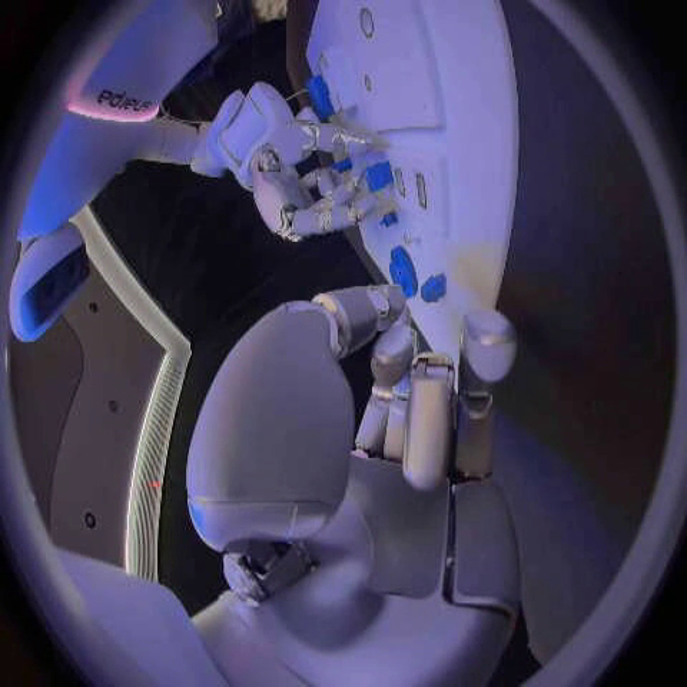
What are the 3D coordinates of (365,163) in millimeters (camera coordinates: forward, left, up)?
(219, -26, 195)

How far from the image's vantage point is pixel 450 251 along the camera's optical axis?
0.480 feet

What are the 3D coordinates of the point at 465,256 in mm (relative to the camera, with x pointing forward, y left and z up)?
(129, -93, 55)

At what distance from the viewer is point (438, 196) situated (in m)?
0.115

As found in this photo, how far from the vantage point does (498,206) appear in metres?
0.079

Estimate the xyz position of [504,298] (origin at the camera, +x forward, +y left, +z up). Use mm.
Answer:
(106, -109, 25)

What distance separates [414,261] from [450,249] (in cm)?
8.0

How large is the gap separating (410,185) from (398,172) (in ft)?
0.069

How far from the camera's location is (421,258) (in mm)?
204

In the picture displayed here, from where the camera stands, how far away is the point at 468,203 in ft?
0.330

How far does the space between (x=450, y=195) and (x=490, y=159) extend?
4.5 cm

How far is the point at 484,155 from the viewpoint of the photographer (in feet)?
0.228

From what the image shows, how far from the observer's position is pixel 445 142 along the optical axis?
0.089m

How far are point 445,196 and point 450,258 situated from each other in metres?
0.049

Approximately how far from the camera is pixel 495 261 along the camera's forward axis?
10.0 centimetres

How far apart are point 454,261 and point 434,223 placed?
0.032m

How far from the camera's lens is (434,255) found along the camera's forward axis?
174 millimetres

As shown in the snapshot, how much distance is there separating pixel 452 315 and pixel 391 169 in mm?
136
